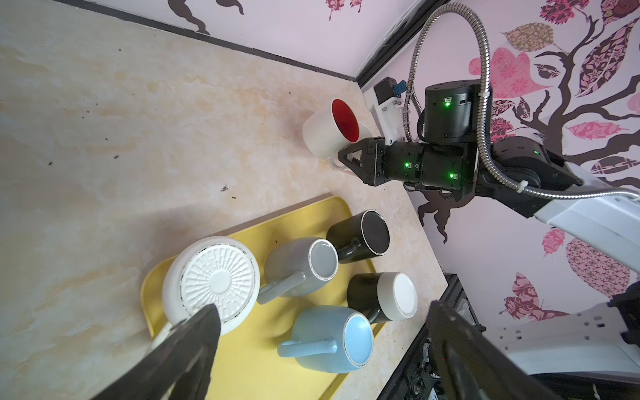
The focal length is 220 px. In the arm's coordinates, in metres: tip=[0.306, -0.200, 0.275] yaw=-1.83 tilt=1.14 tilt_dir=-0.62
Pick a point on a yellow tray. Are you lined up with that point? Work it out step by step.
Yellow tray: at (250, 372)
Spot straight below the gripper: (194, 330)
Offset right in the picture ≈ 0.078 m
Offset up in the picture ≈ -0.044 m
Picture right, in the arm's axes = (cos(yaw), sin(yaw)) = (cos(-1.83), sin(-1.83)) = (-0.256, -0.967)
Picture up, in the arm's axes = (-sin(yaw), cos(yaw)) = (0.967, -0.256)
Move = offset right × picture right + offset up × picture up = 0.078 × (-0.256, -0.967) + (-0.044) × (0.967, -0.256) = (-0.063, -0.064) m
Goal = tip + move = (0.306, -0.200) + (-0.063, -0.064) = (0.243, -0.264) m
Distance to move = √((-0.063)² + (-0.064)²) = 0.090 m
Lined up (within 0.02 m)? 0.090 ≥ 0.02, so no
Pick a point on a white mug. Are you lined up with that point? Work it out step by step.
White mug: at (330, 129)
Spot straight below the gripper: (194, 330)
Offset right in the picture ≈ 0.110 m
Offset up in the picture ≈ 0.274 m
Picture right, in the arm's axes = (cos(yaw), sin(yaw)) = (cos(-1.83), sin(-1.83)) = (-0.256, -0.967)
Picture up, in the arm's axes = (-sin(yaw), cos(yaw)) = (0.967, -0.256)
Move = offset right × picture right + offset up × picture up = 0.110 × (-0.256, -0.967) + 0.274 × (0.967, -0.256) = (0.237, -0.177) m
Goal = tip + move = (0.306, -0.200) + (0.237, -0.177) = (0.543, -0.377) m
Distance to move = √(0.237² + (-0.177)²) = 0.296 m
Lined up (within 0.02 m)? 0.296 ≥ 0.02, so no
